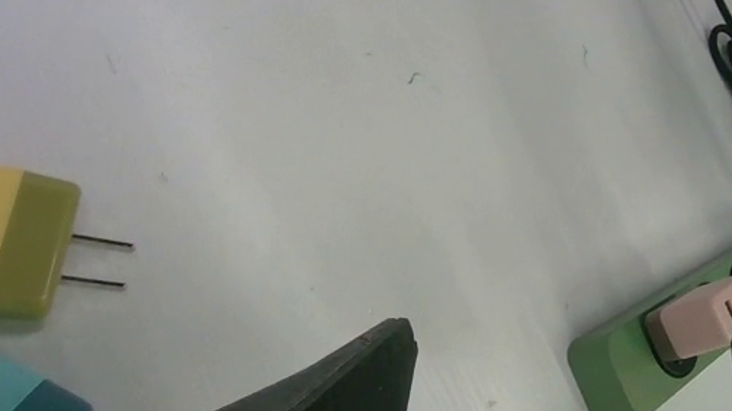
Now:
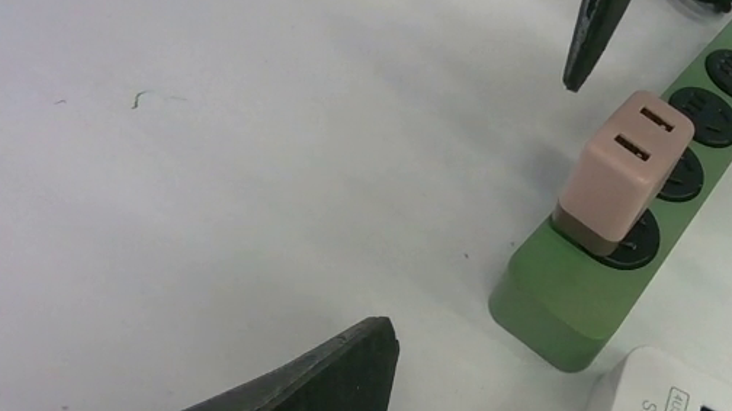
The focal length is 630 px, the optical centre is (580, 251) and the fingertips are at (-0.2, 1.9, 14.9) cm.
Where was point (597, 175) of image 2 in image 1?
[701, 316]
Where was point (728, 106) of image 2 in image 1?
out of view
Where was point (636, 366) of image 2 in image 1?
out of view
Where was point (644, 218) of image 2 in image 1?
[705, 353]
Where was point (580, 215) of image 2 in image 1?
[670, 332]
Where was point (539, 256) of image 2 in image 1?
[624, 339]
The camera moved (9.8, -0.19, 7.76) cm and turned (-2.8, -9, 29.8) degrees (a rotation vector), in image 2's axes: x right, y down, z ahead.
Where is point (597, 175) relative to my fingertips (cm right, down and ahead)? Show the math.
Match in image 1: (701, 316)
Lens distortion: small
With the camera's turn undone = (701, 316) rotated by (2.8, 9, -29.8) degrees = (812, 191)
Shift in x = 812 − 597 = 215 px
Pixels from centre = 812 − 580 = 232 px
Depth = (focal length × move right − pixels from centre × move ahead) ÷ shift = (630 × 9.8 − 232 × 7.76) ÷ 215 = (6174 − 1800.32) ÷ 215 = 4373.68 ÷ 215 = 20.3 cm
Right of the camera = (x − centre x) × depth ÷ focal length = (597 − 580) × 20.3 ÷ 630 = 0.5 cm
Down from the camera = (y − centre y) × depth ÷ focal length = (175 − 251) × 20.3 ÷ 630 = -2.4 cm
Offset = (right, down, depth) − fingertips = (0.5, -2.4, 20.3) − (-0.2, 1.9, 14.9) = (0.7, -4.3, 5.4) cm
Between the fingers? no
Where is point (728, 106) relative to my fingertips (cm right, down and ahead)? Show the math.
Match in image 1: out of view, so can't triangulate
Depth by eye ≈ 30.4 cm
Right of the camera = (x − centre x) × depth ÷ focal length = (728 − 580) × 30.4 ÷ 630 = 7.1 cm
Down from the camera = (y − centre y) × depth ÷ focal length = (106 − 251) × 30.4 ÷ 630 = -7.0 cm
Offset = (right, down, depth) − fingertips = (7.1, -7.0, 30.4) − (-0.2, 1.9, 14.9) = (7.3, -8.9, 15.5) cm
Between the fingers? no
